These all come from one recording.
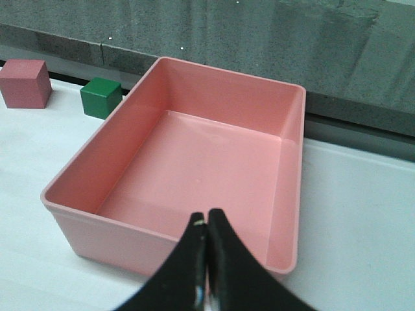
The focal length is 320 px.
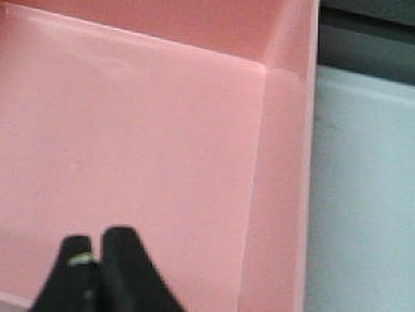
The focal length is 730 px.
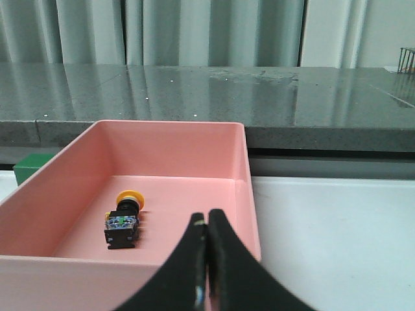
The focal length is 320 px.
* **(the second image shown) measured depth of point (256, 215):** 43.9 cm
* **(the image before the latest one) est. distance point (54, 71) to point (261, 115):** 15.0 cm
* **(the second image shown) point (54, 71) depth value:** 51.5 cm
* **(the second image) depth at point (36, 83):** 50.2 cm
